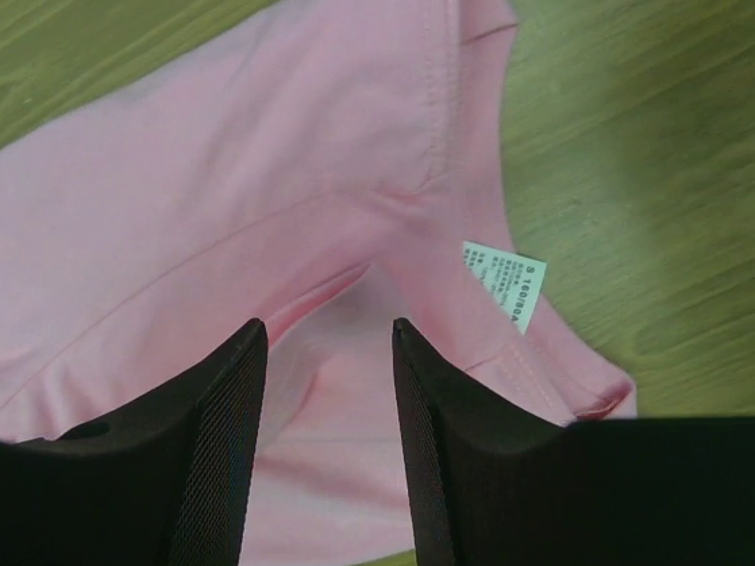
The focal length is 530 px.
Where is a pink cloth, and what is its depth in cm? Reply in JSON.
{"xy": [297, 177], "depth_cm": 19.0}
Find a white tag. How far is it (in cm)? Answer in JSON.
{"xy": [511, 276], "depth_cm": 20.6}
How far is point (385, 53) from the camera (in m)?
0.17
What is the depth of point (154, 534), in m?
0.07
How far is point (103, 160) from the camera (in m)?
0.19
